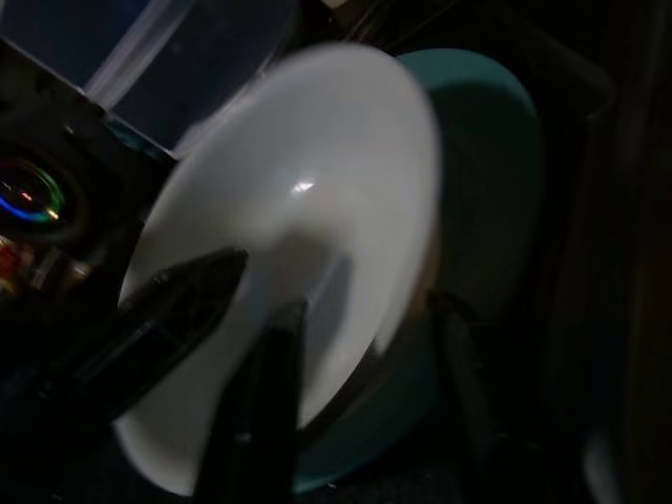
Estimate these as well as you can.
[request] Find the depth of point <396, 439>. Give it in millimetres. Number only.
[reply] 138
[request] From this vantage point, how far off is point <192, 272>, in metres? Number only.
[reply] 0.140
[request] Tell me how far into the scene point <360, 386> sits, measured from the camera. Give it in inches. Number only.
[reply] 3.8
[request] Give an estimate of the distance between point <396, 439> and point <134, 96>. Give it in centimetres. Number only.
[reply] 36.8
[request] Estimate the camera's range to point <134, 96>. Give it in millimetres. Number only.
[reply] 378
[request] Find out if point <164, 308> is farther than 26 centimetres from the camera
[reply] no
